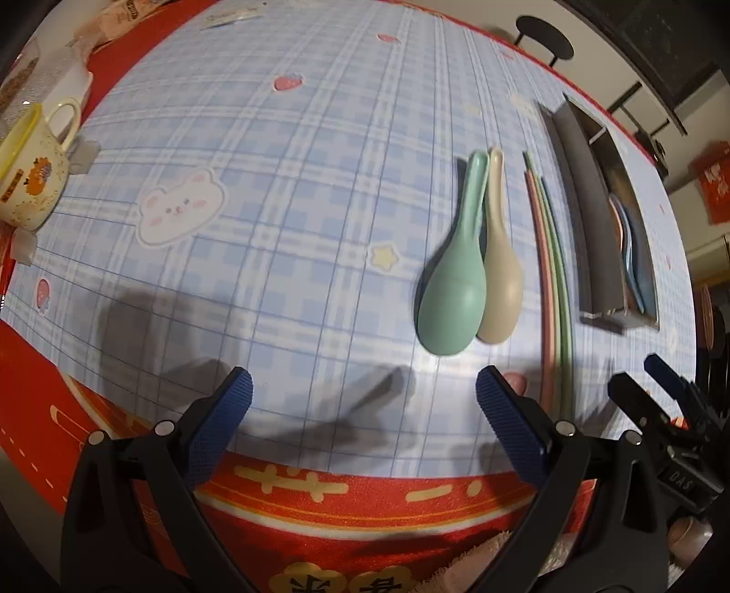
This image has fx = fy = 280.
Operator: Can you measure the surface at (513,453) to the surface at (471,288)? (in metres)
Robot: 0.092 metres
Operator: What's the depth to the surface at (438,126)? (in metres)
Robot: 0.199 metres
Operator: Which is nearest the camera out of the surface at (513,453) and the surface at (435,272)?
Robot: the surface at (513,453)
